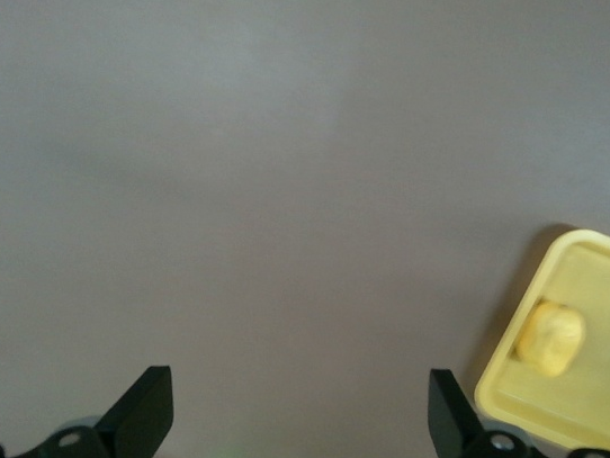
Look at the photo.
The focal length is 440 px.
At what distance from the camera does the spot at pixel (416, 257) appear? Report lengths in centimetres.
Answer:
53.8 centimetres
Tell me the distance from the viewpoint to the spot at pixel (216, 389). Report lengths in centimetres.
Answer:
63.6 centimetres
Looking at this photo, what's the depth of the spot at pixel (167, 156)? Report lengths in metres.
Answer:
0.586 metres
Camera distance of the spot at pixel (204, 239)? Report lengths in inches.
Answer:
23.5 inches
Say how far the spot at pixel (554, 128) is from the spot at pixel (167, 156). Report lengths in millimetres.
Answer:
477 millimetres
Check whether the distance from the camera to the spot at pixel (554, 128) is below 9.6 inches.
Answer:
no
